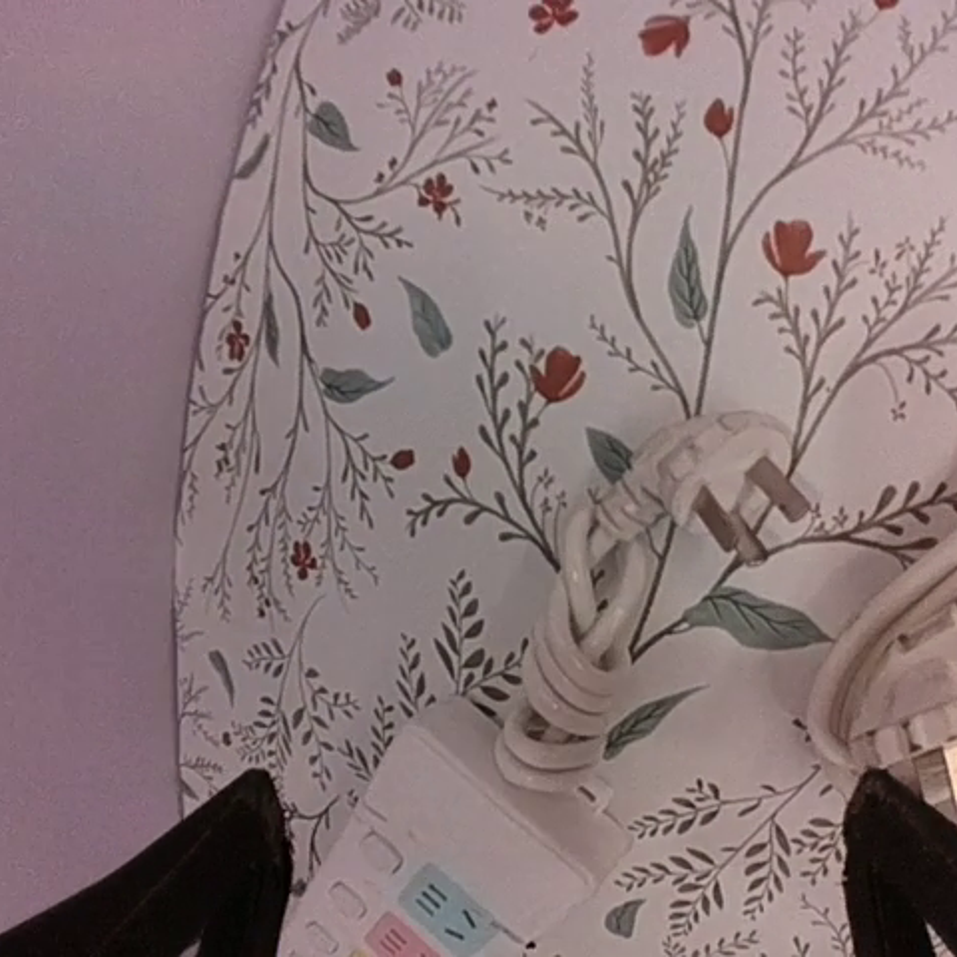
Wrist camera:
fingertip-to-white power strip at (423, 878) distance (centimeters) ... 14
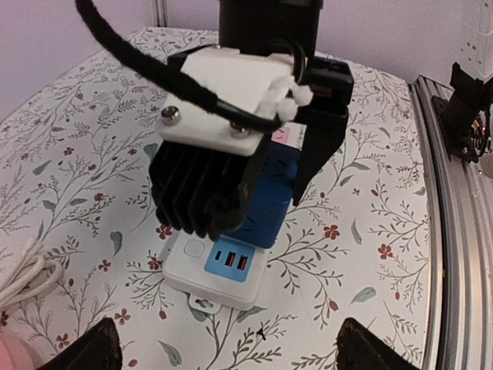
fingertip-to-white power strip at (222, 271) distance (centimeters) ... 12
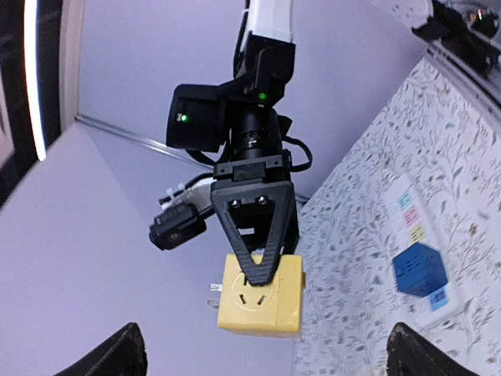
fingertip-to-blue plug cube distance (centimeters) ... 34
